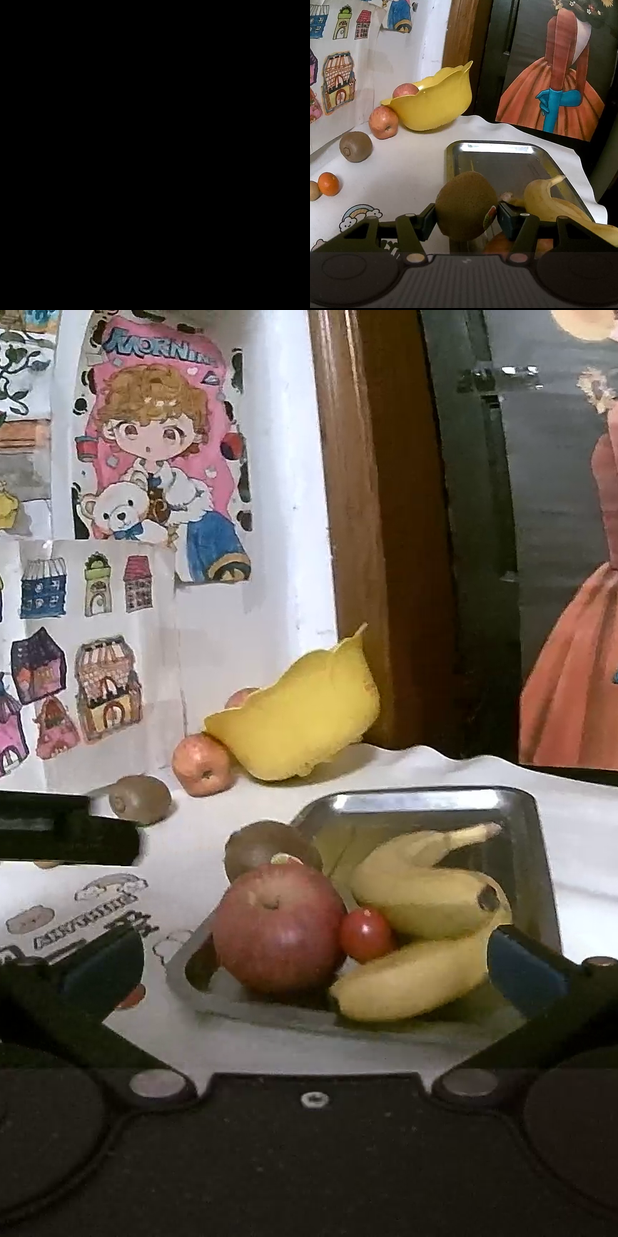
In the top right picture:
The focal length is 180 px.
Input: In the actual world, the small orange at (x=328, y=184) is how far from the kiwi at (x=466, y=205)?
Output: 186 millimetres
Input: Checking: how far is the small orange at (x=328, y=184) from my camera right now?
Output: 177 millimetres
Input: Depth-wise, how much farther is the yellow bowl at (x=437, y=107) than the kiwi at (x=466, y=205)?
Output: 191 millimetres
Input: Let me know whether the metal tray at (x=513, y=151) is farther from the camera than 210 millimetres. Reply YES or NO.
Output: YES
